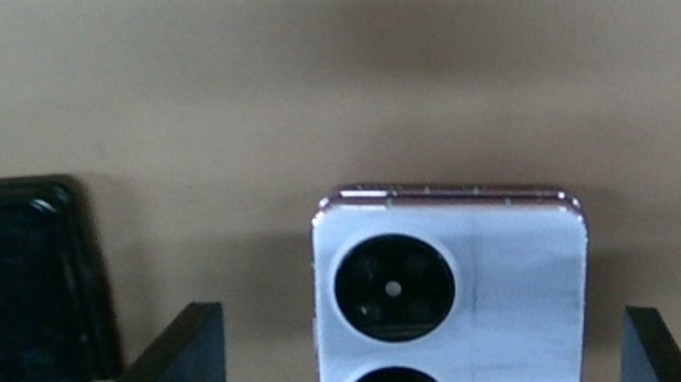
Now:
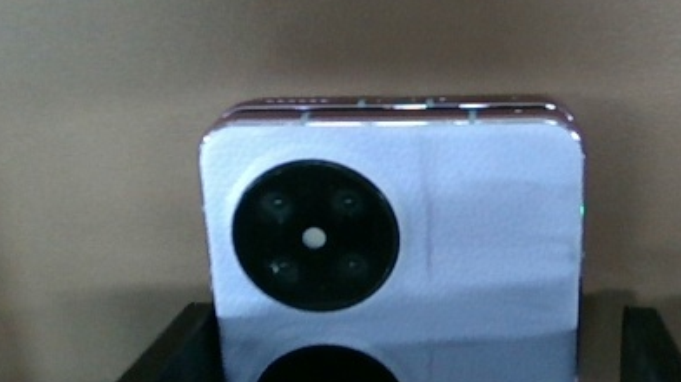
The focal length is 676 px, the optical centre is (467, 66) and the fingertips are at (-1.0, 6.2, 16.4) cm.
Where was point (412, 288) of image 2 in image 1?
[461, 326]
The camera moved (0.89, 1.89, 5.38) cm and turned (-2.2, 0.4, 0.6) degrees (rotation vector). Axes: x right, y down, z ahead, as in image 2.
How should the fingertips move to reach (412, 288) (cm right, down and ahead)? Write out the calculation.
Match in image 1: (461, 326)
Lens distortion: small
With the camera's turn undone = (461, 326) rotated by (2.2, -0.4, -0.6) degrees = (459, 297)
Disparity in x = 459 - 412 = 47 px
Pixels from centre = 459 - 467 = -8 px
Depth = (focal length * move right - pixels from centre * move ahead) / disparity = (676 * 0.89 - (-8) * 5.38) / 47 = (601.64 - (-43.04)) / 47 = 644.68 / 47 = 13.7 cm
Right of the camera = (x - centre x) * depth / focal length = (412 - 467) * 13.7 / 676 = -1.1 cm
Down from the camera = (y - centre y) * depth / focal length = (288 - 66) * 13.7 / 676 = 4.5 cm
From the fingertips = (right, down, depth) - fingertips = (-1.1, 4.5, 13.7) - (-1.0, 6.2, 16.4) = (-0.1, -1.7, -2.7) cm
Between the fingers? no
